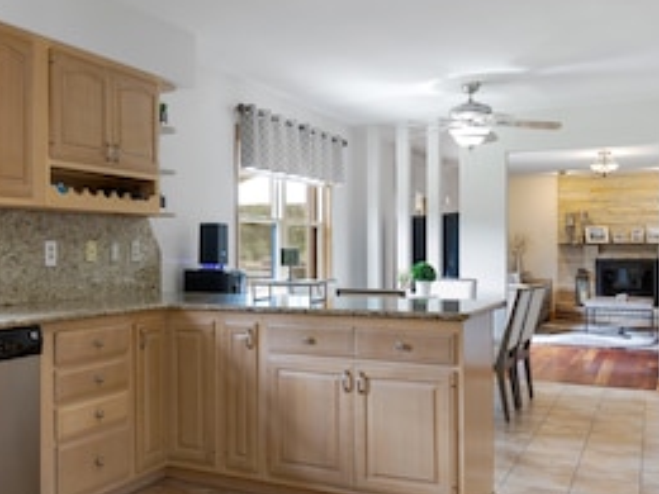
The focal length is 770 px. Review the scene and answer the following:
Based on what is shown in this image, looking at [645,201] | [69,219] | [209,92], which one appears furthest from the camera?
[645,201]

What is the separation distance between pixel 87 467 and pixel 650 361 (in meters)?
6.87

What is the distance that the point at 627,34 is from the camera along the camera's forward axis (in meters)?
4.73

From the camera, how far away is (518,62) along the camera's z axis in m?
5.31

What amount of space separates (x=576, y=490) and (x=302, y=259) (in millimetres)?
3561

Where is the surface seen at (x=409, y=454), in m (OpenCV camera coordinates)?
(0.31, 0.85, 3.17)

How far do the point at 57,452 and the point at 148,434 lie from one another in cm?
62

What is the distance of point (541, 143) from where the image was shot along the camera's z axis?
706cm

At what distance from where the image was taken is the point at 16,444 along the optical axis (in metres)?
2.70

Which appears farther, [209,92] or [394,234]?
[394,234]

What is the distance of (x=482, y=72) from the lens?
5.60 m

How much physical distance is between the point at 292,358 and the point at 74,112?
4.87ft

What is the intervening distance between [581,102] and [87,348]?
5029mm

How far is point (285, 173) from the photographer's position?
6107mm

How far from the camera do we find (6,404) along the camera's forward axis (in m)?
2.65

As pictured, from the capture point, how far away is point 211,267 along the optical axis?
4591 millimetres

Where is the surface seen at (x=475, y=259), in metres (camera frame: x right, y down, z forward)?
(1.29, 0.13, 7.28)

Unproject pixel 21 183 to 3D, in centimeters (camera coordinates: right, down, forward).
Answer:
(-130, -27, 311)

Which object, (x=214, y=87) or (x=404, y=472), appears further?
(x=214, y=87)

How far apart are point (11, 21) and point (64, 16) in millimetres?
343

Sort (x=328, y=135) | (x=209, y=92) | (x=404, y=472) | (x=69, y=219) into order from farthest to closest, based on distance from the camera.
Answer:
(x=328, y=135) > (x=209, y=92) > (x=69, y=219) > (x=404, y=472)

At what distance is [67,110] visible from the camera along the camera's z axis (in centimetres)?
337

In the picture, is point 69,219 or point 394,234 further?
point 394,234
